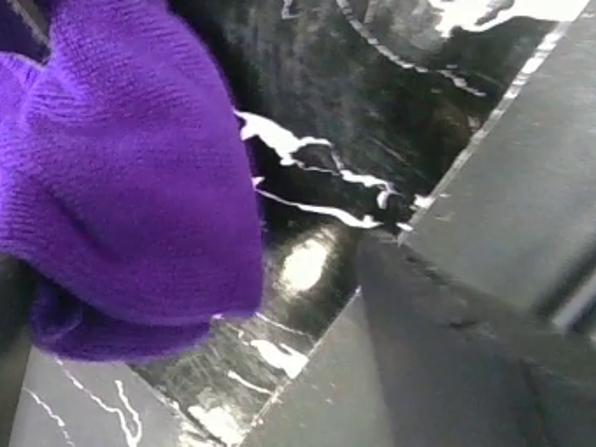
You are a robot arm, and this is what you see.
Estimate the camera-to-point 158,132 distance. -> 13.0 cm
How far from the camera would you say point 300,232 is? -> 17.2 cm
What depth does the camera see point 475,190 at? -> 16.1 cm
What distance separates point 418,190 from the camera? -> 16.3 cm
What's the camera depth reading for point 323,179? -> 16.7 cm
